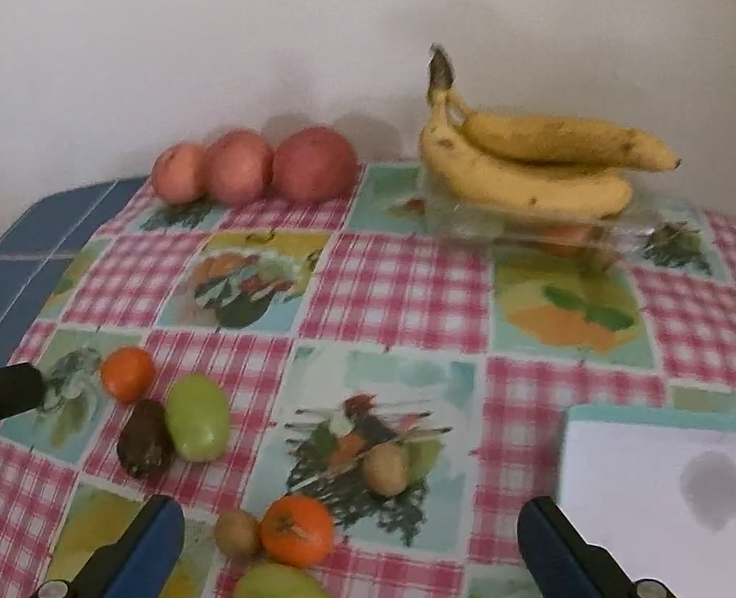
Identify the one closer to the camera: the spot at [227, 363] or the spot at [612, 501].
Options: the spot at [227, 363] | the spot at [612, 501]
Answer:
the spot at [612, 501]
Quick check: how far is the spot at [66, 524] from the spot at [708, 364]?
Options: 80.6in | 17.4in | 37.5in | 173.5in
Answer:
17.4in
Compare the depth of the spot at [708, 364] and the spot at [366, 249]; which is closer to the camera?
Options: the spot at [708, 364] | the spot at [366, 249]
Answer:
the spot at [708, 364]
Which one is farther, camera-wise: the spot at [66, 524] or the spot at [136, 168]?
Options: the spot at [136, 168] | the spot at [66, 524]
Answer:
the spot at [136, 168]
